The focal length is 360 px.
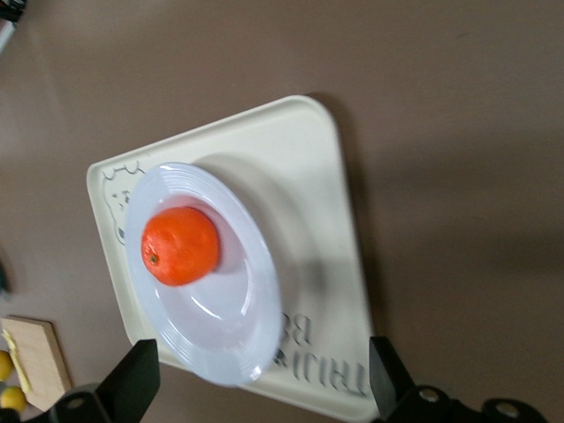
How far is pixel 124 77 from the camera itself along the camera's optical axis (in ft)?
1.307

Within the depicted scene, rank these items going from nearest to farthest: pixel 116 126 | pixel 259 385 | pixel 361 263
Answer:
pixel 361 263, pixel 259 385, pixel 116 126

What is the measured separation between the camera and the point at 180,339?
434 millimetres

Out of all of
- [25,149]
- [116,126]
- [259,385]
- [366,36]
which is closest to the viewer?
[366,36]

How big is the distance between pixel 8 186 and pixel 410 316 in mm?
784

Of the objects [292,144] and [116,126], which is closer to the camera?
[292,144]

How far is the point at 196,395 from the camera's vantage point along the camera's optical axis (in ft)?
1.480

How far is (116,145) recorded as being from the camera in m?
0.436

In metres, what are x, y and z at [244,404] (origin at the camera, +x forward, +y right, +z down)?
(0.395, -0.042, 0.214)

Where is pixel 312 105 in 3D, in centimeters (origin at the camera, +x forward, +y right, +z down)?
(25.0, 2.1, -7.4)

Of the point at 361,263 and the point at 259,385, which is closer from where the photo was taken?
the point at 361,263

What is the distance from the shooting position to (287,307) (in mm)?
320

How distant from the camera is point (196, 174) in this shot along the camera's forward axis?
309 mm

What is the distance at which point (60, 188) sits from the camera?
1.848 feet

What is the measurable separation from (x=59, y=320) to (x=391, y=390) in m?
0.763

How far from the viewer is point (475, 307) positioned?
0.224 m

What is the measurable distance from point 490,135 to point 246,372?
0.946 feet

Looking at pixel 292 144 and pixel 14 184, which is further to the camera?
pixel 14 184

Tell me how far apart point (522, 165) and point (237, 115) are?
0.661 ft

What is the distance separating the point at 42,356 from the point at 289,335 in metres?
0.719

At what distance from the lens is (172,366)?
47.1 centimetres

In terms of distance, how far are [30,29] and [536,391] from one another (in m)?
0.697

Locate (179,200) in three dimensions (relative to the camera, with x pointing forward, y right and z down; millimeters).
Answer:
(348, -99, -10)
